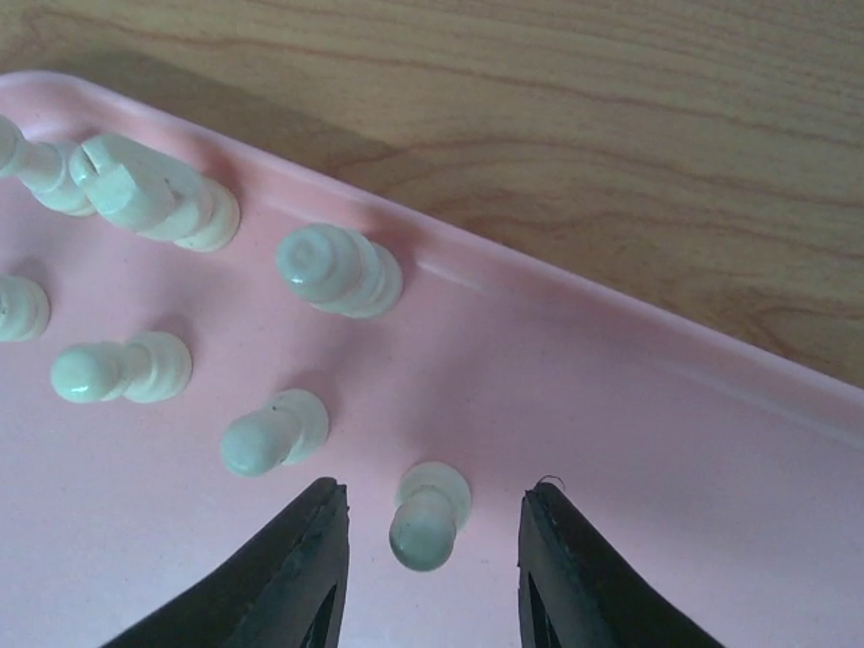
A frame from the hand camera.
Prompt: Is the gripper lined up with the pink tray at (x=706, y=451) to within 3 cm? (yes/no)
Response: no

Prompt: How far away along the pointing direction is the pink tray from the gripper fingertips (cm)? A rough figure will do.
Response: Looking down the gripper's axis, the fingertips are behind the pink tray by 2 cm.

